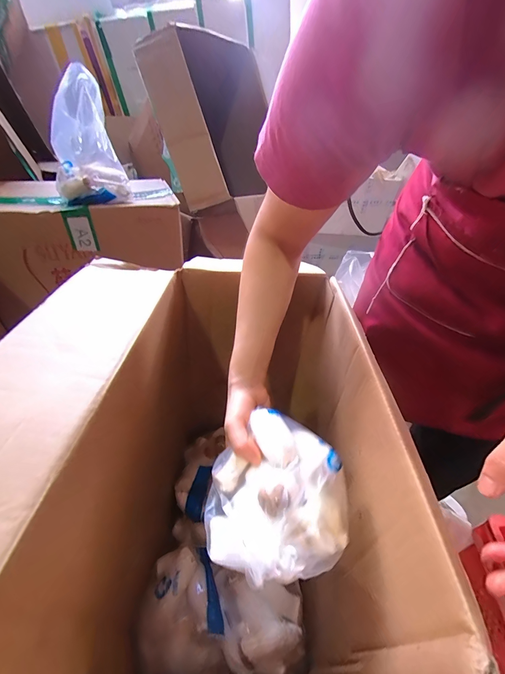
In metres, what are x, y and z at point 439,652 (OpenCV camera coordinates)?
(0.119, 0.201, 0.184)

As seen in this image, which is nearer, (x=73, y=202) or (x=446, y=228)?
(x=446, y=228)

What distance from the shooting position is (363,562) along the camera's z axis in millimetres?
306

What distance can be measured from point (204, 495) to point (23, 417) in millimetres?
454

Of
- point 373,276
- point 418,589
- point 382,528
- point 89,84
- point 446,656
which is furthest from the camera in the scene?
point 89,84

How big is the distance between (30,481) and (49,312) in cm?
20.6

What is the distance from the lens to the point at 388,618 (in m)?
0.251

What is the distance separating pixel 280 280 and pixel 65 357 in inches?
10.40

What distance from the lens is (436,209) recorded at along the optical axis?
1.293ft

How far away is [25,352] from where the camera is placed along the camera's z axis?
285 mm

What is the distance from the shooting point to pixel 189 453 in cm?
73.9

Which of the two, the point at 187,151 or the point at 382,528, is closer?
the point at 382,528

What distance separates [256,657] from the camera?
0.409 meters

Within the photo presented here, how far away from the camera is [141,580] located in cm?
44.9

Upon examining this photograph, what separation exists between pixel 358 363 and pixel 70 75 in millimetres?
775

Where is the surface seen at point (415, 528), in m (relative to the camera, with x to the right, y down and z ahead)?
(0.125, 0.147, 0.221)

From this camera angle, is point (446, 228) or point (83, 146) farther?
point (83, 146)

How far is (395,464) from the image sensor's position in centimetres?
25.5

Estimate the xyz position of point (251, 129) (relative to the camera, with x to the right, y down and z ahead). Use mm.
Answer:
(-3, -887, 1234)

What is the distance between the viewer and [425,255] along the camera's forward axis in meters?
0.448

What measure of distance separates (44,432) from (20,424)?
0.022 meters

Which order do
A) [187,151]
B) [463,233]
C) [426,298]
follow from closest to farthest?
[463,233], [426,298], [187,151]

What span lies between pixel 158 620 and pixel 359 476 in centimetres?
35.7
